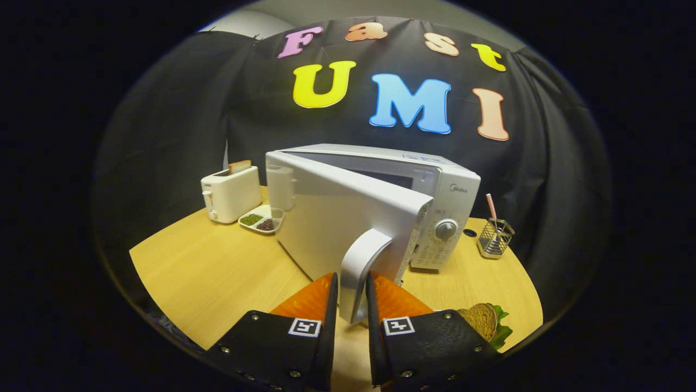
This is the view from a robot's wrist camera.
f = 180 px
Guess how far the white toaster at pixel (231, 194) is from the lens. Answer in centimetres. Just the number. 47.5
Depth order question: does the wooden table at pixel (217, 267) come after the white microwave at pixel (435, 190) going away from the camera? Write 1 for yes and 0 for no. 1
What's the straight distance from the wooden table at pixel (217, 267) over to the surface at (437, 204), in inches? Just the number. 19.3
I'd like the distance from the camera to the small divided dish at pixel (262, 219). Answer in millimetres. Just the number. 522
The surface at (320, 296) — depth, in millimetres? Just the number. 99
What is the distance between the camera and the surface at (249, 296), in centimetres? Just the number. 25.0
